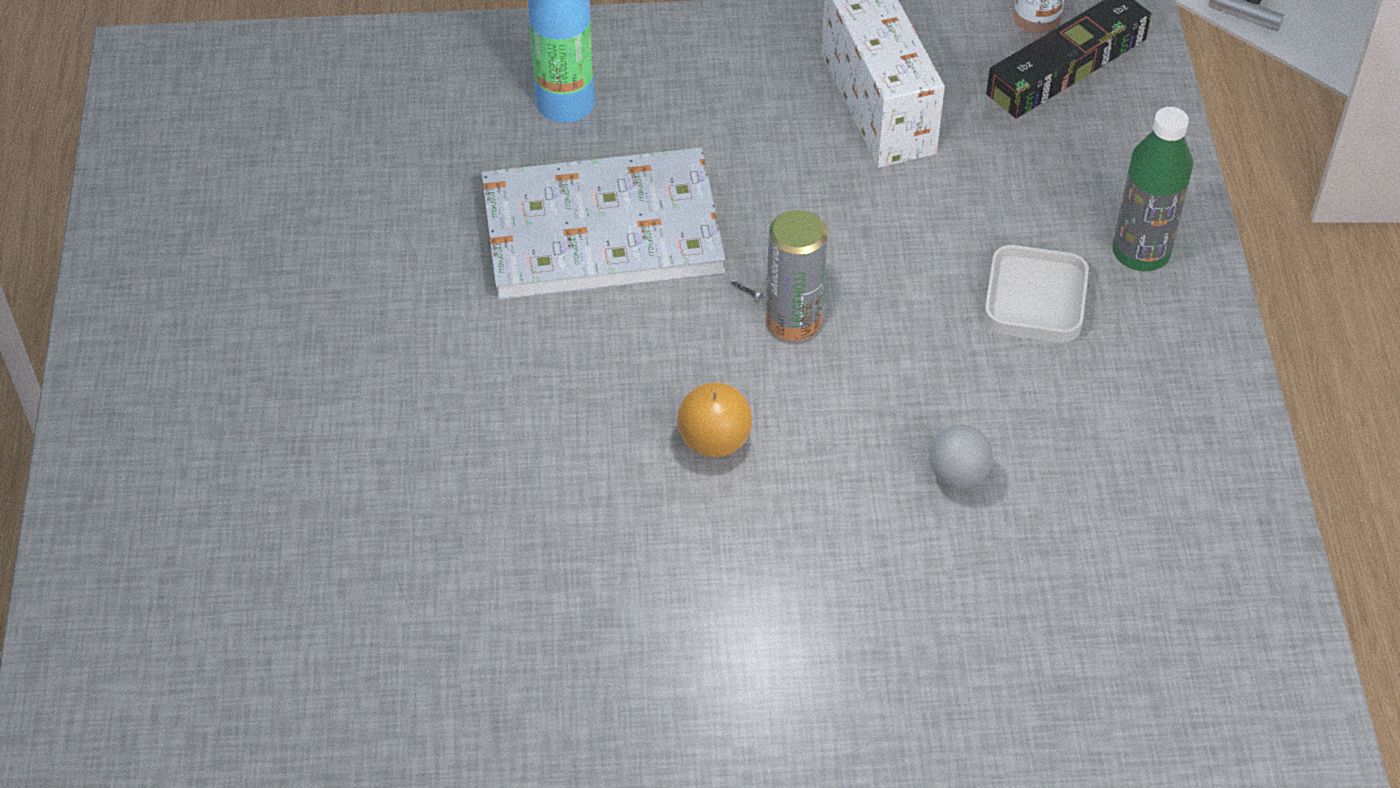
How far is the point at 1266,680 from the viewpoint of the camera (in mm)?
1899

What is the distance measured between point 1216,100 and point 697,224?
1.39m

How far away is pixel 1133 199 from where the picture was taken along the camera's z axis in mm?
2112

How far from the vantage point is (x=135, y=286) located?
216.7 cm

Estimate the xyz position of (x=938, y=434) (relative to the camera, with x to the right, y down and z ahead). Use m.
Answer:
(0.212, 0.036, 2.004)

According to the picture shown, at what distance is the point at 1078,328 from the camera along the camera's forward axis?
6.938 feet

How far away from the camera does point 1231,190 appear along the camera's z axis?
3.21m

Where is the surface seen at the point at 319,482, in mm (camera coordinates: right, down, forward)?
(-341, 79, 2026)

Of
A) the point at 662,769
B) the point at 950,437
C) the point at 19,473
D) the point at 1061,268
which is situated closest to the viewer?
the point at 662,769

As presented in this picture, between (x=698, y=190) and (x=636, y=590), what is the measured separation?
454 mm

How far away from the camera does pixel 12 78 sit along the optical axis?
3348 mm

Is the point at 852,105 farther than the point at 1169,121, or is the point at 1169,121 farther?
the point at 852,105

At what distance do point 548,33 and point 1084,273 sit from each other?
0.57 m

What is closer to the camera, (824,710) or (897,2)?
(824,710)

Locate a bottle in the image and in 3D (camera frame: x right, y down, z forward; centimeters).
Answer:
[1154,194], at (42.1, -18.5, 209.0)

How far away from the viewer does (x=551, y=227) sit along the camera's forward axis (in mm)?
2185

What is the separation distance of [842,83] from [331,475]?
0.68m

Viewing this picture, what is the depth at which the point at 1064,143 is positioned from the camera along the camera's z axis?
227.9 cm

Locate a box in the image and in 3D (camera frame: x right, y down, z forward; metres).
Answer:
[883, 77], at (0.179, -0.308, 2.200)
